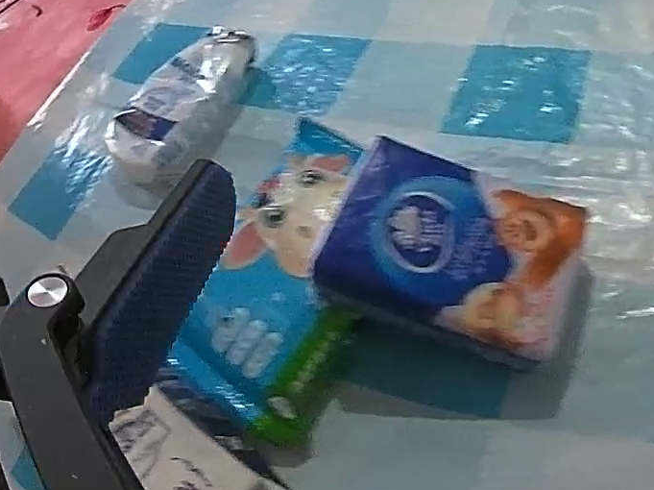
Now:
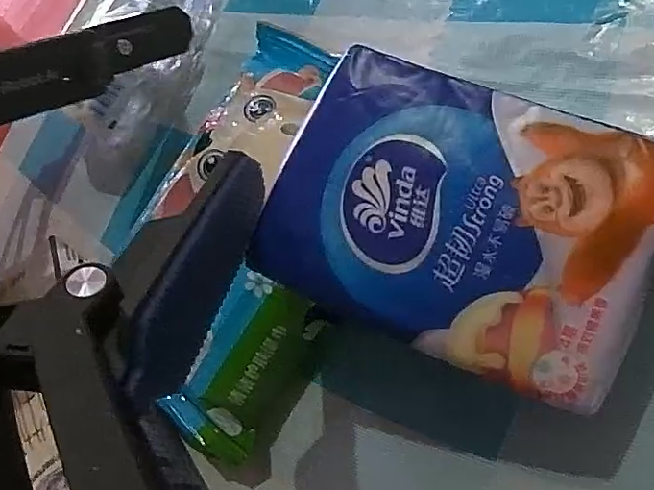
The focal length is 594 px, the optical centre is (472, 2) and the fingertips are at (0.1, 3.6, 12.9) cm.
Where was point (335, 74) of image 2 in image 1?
[367, 154]
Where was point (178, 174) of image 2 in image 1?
[242, 223]
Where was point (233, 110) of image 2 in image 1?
[287, 178]
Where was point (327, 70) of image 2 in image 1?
[357, 155]
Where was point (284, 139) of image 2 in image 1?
[330, 196]
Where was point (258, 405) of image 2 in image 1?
[307, 395]
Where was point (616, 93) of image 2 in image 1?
[565, 186]
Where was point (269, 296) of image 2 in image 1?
[326, 308]
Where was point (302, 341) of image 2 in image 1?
[343, 344]
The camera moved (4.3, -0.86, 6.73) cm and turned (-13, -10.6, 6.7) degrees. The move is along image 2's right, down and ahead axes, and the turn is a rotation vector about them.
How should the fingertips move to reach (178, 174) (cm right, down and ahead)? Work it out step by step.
Same point in image 1: (242, 223)
Lens distortion: large, but it mostly cancels out here
Corrected for the turn = (242, 223) rotated by (13, 10.6, -6.7) degrees = (387, 89)
Shift in x = 387 - 178 = 209 px
Pixels from centre = 387 - 472 = -85 px
Depth = (focal length * move right - pixels from centre * move ahead) / shift = (594 * 4.3 - (-85) * 6.73) / 209 = (2554.2 - (-572.05)) / 209 = 3126.25 / 209 = 15.0 cm
Right of the camera ≈ -8.5 cm
Down from the camera ≈ 4.9 cm
From the fingertips = (right, down, depth) - fingertips = (-8.5, 4.9, 15.0) - (0.1, 3.6, 12.9) = (-8.6, 1.3, 2.1) cm
Between the fingers? no
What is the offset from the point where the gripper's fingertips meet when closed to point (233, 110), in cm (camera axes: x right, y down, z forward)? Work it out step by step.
Same point in image 1: (287, 178)
Lens distortion: large, but it mostly cancels out here
Corrected for the turn = (287, 178) rotated by (13, 10.6, -6.7) degrees = (420, 47)
Shift in x = 420 - 233 = 187 px
Pixels from centre = 420 - 472 = -52 px
Depth = (focal length * move right - pixels from centre * move ahead) / shift = (594 * 4.3 - (-52) * 6.73) / 187 = (2554.2 - (-349.96)) / 187 = 2904.16 / 187 = 15.5 cm
Right of the camera ≈ -6.7 cm
Down from the camera ≈ 3.0 cm
From the fingertips = (right, down, depth) - fingertips = (-6.7, 3.0, 15.5) - (0.1, 3.6, 12.9) = (-6.8, -0.6, 2.6) cm
Between the fingers? no
